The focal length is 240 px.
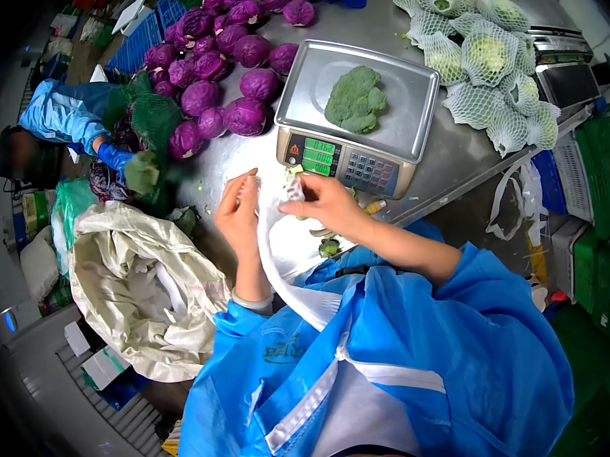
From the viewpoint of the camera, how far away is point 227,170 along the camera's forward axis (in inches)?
26.37

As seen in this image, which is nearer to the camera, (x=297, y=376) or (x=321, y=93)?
(x=297, y=376)

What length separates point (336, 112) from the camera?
39.3 centimetres

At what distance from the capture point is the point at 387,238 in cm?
30.9

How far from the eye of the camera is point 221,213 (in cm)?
31.5

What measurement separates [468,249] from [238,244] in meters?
0.34

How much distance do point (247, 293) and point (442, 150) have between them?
56.7 centimetres

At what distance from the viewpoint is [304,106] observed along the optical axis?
0.48 meters

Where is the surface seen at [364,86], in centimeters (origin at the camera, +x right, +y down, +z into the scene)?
(10.5, -26.3, 36.4)

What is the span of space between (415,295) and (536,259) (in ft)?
6.04

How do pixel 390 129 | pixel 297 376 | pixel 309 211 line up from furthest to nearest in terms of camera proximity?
1. pixel 390 129
2. pixel 309 211
3. pixel 297 376

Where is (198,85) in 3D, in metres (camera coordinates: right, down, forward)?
(-0.322, -0.423, 0.549)

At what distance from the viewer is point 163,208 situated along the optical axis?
2.361 feet

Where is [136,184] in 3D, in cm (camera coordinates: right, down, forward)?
(-45.6, -11.7, 50.2)

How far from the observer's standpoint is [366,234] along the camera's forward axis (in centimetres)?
31.1

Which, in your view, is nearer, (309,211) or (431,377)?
(431,377)

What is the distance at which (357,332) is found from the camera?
0.643 ft

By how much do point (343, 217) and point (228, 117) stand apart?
42.7 cm

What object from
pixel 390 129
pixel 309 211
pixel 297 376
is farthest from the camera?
pixel 390 129

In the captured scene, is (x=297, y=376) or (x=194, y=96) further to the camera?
(x=194, y=96)

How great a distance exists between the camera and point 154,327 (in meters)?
0.62

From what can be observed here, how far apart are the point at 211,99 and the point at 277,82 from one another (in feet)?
0.68

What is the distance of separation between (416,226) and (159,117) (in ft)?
2.69
